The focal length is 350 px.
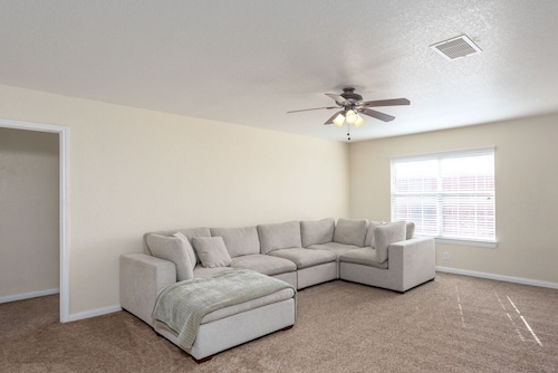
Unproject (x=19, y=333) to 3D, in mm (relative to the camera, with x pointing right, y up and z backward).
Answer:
(-2561, -1463, -3674)

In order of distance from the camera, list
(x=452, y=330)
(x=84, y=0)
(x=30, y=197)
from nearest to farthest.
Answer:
(x=84, y=0) < (x=452, y=330) < (x=30, y=197)

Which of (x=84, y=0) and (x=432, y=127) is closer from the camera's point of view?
(x=84, y=0)

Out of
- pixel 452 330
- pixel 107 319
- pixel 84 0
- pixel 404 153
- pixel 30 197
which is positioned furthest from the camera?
pixel 404 153

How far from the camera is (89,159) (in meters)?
4.19

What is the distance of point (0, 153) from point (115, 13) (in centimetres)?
377

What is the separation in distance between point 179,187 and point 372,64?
3.06m

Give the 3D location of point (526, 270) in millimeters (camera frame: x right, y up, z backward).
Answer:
(3615, -1231, -4798)

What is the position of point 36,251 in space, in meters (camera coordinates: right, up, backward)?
(-3.36, -0.92, -5.16)

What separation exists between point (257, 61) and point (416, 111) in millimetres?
2533

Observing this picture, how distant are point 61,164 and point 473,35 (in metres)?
4.14

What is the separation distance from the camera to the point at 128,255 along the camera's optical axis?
4221 mm

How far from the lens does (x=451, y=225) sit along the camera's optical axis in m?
5.73

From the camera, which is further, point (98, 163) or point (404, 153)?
point (404, 153)

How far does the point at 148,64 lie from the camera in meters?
3.12

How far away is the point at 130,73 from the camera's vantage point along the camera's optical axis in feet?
10.9

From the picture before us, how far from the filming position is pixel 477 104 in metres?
4.18

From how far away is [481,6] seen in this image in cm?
204

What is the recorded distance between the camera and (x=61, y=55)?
2955 millimetres

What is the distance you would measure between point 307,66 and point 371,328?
257 cm

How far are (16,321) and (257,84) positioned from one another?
3680mm

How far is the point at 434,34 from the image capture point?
7.91 feet

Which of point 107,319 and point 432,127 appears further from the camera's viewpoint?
point 432,127
